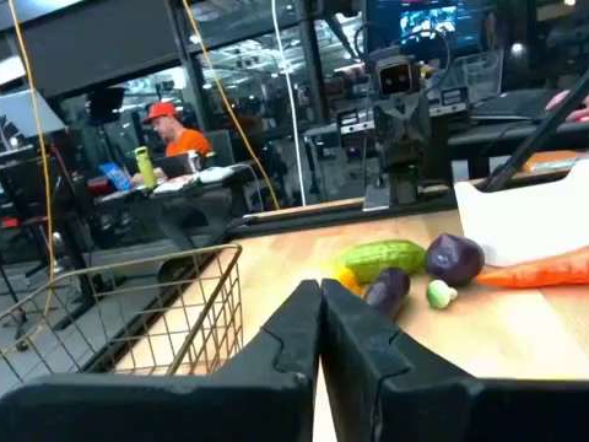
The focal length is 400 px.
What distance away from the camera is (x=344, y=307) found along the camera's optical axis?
0.09 meters

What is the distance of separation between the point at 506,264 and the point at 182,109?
3.25 meters

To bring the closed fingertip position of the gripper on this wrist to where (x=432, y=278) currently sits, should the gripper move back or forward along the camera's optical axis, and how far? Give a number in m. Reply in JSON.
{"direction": "forward", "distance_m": 0.368}

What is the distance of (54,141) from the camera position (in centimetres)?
202.1

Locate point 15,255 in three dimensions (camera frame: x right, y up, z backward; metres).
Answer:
(-2.405, -0.301, -3.325)

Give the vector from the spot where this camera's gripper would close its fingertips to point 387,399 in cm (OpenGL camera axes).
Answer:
(0.5, -0.4, 5.6)

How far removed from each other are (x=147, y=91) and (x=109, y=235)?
1321 mm

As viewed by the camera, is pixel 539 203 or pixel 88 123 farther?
pixel 88 123

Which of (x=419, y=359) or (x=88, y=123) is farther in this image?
(x=88, y=123)

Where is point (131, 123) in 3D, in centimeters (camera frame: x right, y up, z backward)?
(-140.8, 84.3, -339.5)

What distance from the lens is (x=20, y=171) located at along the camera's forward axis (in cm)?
206.6

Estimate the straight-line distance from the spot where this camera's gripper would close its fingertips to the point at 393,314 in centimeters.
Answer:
33.3

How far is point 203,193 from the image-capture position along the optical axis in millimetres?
2061

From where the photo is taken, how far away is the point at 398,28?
3.707ft

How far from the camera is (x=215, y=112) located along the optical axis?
3285 mm

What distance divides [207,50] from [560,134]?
285.2cm

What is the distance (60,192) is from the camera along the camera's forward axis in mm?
2077

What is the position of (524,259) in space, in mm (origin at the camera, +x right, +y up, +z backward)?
(280, -47, -488)

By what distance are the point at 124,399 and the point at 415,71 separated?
60.7cm

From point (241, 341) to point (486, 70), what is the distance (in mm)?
942

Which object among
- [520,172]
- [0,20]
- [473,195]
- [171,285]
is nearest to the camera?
[473,195]

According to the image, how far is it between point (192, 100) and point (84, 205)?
1.52 metres

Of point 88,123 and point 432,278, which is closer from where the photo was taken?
point 432,278

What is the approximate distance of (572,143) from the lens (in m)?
0.95

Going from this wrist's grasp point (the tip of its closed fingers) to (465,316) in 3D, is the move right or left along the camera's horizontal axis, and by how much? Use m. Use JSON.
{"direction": "right", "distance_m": 0.171}

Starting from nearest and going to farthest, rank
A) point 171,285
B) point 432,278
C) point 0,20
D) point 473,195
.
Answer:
point 432,278 → point 473,195 → point 171,285 → point 0,20

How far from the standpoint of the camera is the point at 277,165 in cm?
324.7
